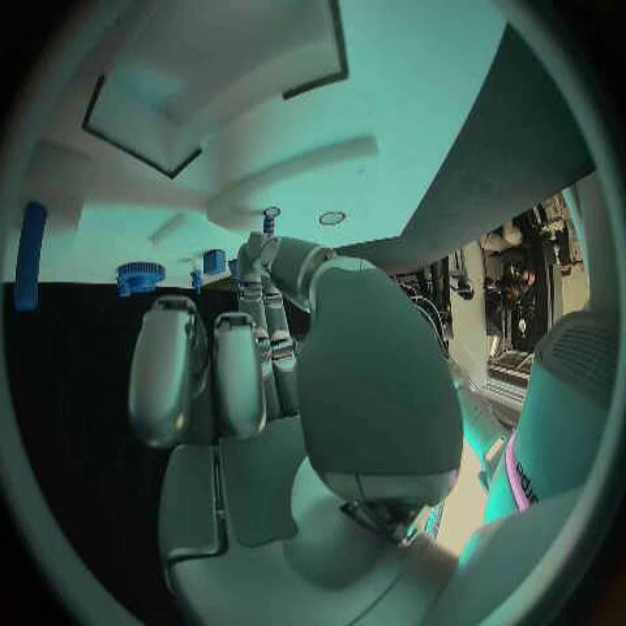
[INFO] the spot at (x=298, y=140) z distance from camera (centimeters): 6.9
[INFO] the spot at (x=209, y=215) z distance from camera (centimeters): 10.6
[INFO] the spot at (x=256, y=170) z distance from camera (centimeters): 8.3
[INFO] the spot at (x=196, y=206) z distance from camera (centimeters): 9.7
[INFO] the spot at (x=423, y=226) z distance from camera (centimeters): 19.5
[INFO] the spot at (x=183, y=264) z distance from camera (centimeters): 18.3
